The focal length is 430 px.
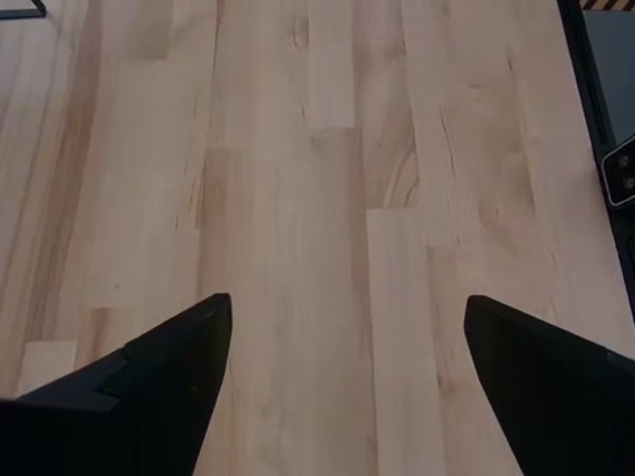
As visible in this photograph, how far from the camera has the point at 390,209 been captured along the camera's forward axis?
0.36m

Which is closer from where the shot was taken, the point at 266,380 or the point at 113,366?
the point at 113,366

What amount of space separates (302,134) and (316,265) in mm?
122

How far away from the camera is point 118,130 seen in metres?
0.40

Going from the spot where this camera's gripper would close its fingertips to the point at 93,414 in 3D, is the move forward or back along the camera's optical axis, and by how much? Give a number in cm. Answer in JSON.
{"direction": "back", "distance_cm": 5.8}

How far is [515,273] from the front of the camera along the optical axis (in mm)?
337

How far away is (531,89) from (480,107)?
0.05 metres

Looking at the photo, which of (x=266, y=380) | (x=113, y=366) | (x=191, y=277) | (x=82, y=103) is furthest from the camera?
(x=82, y=103)

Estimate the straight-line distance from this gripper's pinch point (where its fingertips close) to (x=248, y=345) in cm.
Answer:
23.5

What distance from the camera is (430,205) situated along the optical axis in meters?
0.36

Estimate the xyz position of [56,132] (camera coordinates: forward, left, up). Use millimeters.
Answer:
(397, 245, 99)

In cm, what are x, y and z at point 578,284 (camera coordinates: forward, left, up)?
(33.2, -20.3, -3.7)

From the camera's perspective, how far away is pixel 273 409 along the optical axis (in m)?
0.31

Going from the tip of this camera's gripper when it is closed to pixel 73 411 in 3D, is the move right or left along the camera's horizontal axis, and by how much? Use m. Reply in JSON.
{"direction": "left", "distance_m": 0.037}

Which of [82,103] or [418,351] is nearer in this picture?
[418,351]

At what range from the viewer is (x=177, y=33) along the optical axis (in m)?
0.43

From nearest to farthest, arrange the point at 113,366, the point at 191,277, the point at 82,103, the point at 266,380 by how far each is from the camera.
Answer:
the point at 113,366, the point at 266,380, the point at 191,277, the point at 82,103

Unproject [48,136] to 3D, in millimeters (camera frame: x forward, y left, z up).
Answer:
(396, 252, 95)

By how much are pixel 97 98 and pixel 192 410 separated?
413 mm

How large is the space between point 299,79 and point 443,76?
13.4 centimetres

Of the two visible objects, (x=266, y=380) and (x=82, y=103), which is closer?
(x=266, y=380)

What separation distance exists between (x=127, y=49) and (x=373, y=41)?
24.5cm

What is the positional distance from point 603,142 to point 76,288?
462 mm

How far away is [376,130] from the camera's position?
383 mm

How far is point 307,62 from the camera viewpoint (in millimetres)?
410

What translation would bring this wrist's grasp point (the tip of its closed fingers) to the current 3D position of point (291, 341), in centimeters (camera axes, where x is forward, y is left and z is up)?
(21.8, 2.9, -5.9)

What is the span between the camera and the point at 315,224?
35.7cm
